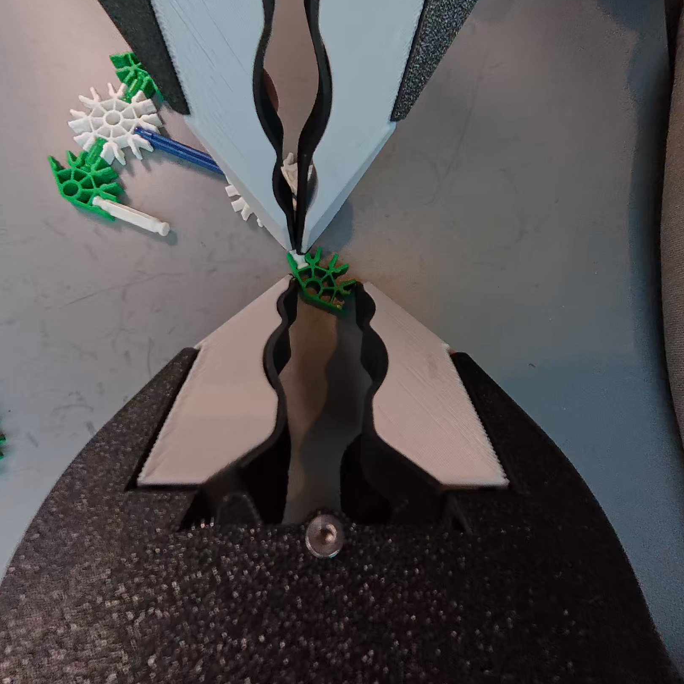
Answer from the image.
The depth of the short white stub near (131, 216) is 143 millimetres.
The depth of the held green connector near (321, 282) is 148 millimetres.
The depth of the white snowflake hub near (114, 119) is 151 millimetres.
The depth of the blue rod near (180, 152) is 149 millimetres.
